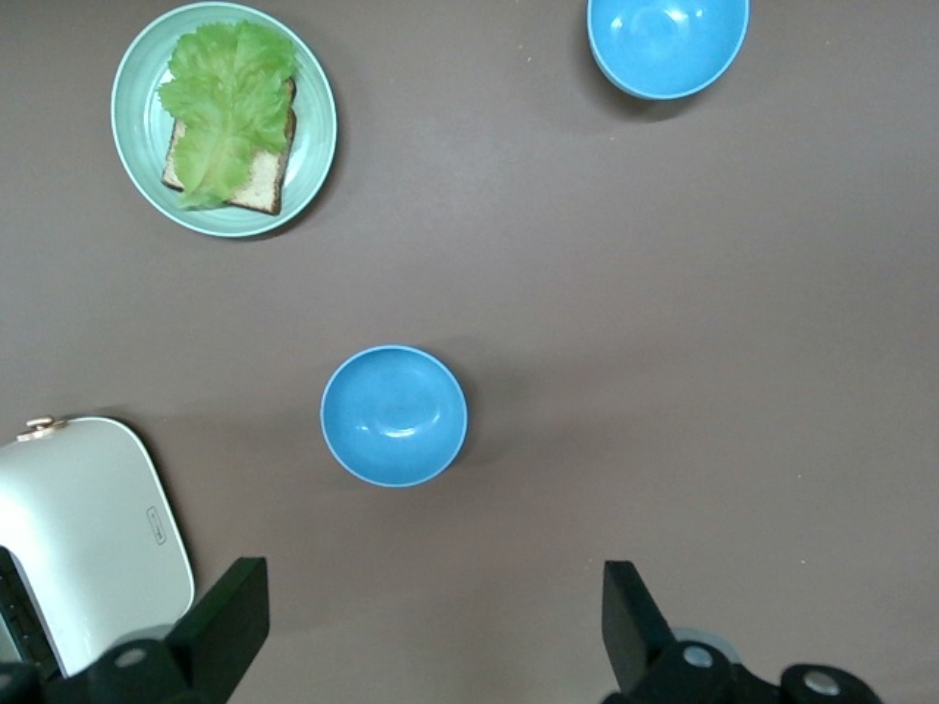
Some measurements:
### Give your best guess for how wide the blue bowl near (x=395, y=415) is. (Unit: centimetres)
I'd estimate 13.6 centimeters.

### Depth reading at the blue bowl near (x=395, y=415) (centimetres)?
Maybe 56.7 centimeters.

